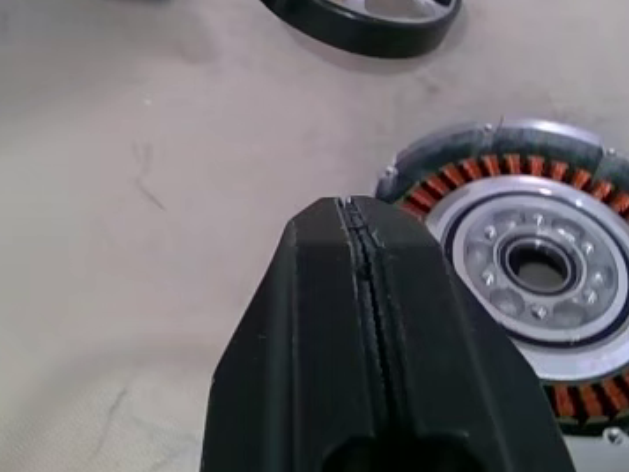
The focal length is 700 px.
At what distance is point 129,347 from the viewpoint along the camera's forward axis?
0.19 m

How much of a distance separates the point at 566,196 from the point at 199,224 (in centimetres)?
10.4

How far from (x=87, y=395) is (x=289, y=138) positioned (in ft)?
0.33

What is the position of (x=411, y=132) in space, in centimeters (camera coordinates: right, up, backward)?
(3.2, 3.5, -23.2)

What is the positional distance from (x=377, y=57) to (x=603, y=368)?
13.5cm

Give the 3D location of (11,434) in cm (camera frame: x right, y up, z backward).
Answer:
(-7.4, -4.8, -17.2)

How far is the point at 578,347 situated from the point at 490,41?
0.450 feet

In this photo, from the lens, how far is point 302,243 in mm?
79

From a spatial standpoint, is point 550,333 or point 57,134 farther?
point 57,134

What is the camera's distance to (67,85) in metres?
0.24

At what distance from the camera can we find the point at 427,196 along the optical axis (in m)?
0.19

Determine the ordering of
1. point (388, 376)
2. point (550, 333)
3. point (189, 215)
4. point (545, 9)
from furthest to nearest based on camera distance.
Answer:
point (545, 9) > point (189, 215) > point (550, 333) > point (388, 376)

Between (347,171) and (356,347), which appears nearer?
(356,347)

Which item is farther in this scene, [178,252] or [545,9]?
[545,9]

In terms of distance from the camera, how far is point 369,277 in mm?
75

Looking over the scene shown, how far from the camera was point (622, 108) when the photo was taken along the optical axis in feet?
0.78

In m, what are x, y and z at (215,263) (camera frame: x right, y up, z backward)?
(-0.028, -0.008, -0.201)

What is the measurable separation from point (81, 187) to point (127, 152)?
0.02m

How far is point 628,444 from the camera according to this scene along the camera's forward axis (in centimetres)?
14.9

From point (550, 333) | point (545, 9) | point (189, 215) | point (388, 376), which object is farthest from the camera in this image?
point (545, 9)

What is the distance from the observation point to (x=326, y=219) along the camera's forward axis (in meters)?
0.09

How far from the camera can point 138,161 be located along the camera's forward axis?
8.70 inches

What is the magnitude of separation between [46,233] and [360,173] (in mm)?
98
